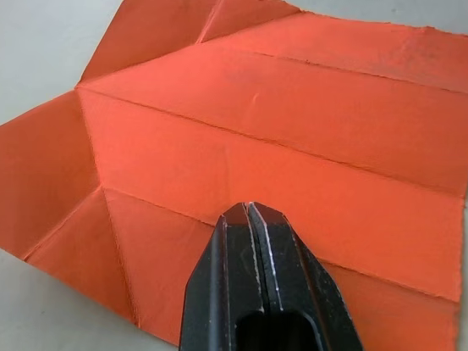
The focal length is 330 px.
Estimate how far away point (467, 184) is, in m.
0.102
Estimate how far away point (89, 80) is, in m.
0.137
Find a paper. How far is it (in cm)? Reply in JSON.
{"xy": [215, 101], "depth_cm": 12.7}
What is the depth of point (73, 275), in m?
0.091
